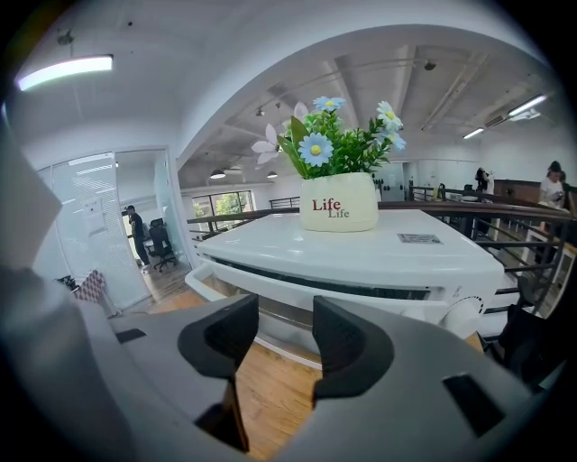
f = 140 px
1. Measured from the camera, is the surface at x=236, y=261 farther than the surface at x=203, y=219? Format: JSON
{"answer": false}
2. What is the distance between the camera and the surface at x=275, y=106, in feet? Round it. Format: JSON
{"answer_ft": 9}
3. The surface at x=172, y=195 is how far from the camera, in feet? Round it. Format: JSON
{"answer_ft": 6}
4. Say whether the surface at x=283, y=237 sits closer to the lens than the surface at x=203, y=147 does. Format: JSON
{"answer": true}
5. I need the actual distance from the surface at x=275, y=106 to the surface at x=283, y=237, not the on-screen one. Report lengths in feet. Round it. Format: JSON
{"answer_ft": 13}
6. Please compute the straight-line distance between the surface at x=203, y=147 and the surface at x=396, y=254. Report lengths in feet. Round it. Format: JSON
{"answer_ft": 18}
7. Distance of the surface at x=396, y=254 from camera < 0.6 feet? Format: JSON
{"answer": true}
